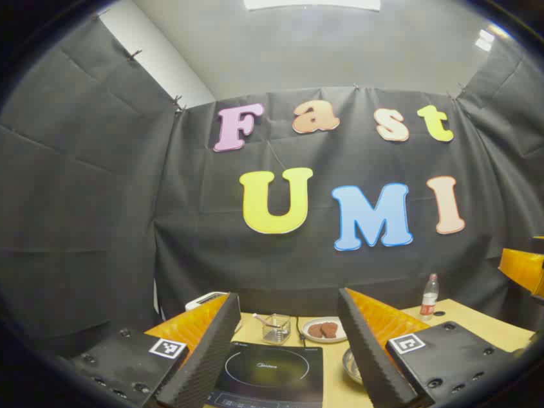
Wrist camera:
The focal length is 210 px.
Can you tell how far the bottle @ x=429, y=296 is from the camera? (in cm) Leave out the unit.
56
Can you tell how far the surface at x=377, y=164 is from the camera? (in cm) Leave out the unit.
91
Can you tell how far the surface at x=304, y=312 is from the camera? (in cm) Leave out the unit.
82
Can you tell how far the surface at x=159, y=163 is from the camera? (in cm) Leave out the unit.
114
Can you tell how far the surface at x=187, y=215 is from the camera? (in cm) Leave out the unit.
104
